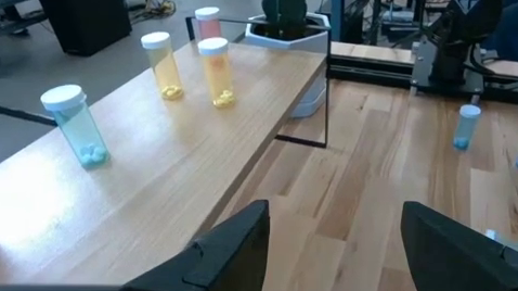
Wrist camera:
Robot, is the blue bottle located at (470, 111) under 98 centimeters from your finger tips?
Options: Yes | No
Yes
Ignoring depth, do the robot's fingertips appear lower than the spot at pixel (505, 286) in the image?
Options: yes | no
no
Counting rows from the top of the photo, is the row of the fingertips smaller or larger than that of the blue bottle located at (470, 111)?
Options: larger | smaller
larger
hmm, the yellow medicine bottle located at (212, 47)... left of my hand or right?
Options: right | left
left
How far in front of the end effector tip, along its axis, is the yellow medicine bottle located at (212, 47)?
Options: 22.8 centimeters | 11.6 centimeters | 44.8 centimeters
22.8 centimeters
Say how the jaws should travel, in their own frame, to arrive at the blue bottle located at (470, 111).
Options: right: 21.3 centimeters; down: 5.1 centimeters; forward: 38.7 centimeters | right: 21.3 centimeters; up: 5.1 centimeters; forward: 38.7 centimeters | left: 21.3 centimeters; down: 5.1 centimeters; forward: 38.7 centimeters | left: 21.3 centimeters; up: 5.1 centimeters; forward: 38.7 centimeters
right: 21.3 centimeters; down: 5.1 centimeters; forward: 38.7 centimeters
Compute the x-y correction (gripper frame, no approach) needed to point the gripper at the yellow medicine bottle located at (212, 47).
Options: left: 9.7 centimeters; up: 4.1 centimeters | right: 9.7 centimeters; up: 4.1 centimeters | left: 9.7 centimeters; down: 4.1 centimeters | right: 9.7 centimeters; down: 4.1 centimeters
left: 9.7 centimeters; up: 4.1 centimeters
